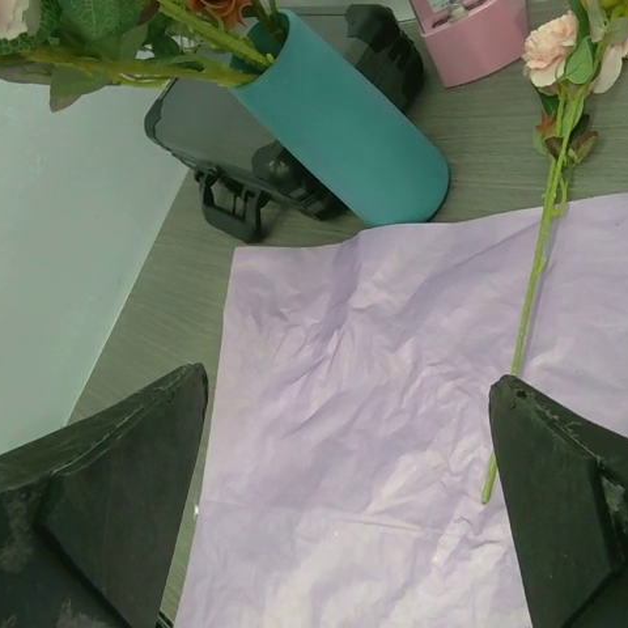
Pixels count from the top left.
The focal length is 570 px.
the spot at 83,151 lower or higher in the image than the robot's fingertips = higher
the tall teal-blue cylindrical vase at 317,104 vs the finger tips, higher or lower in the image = higher
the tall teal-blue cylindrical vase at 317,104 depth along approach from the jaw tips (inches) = 12.5
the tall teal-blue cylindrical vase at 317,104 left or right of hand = left
